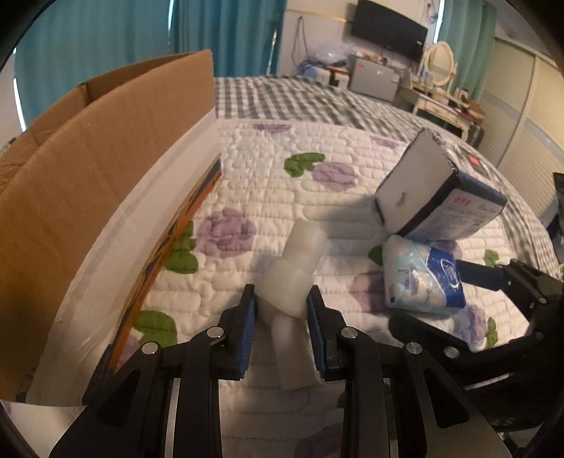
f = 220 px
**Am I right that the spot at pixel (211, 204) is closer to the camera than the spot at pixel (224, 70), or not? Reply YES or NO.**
YES.

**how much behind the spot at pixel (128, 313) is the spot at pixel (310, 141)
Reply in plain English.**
By about 5.1 inches.

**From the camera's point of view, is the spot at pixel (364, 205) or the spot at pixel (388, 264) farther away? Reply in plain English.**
The spot at pixel (364, 205) lies farther out.

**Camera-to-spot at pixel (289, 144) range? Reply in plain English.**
Looks like 8.7 inches.

